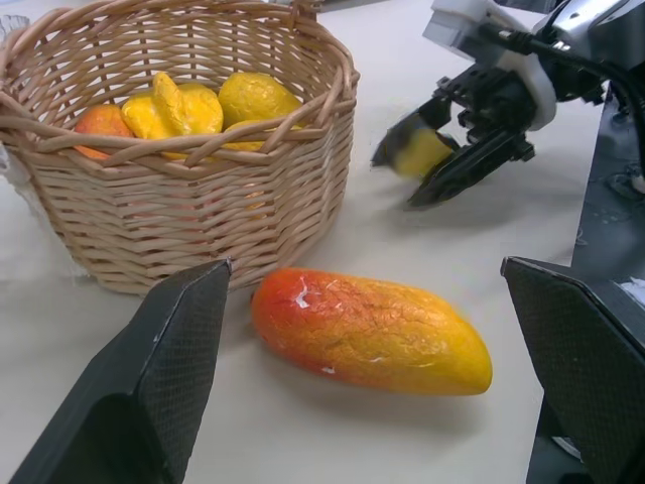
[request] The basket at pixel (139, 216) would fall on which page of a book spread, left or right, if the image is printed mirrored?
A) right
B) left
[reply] A
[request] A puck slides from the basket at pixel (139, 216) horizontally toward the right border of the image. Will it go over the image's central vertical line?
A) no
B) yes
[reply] B
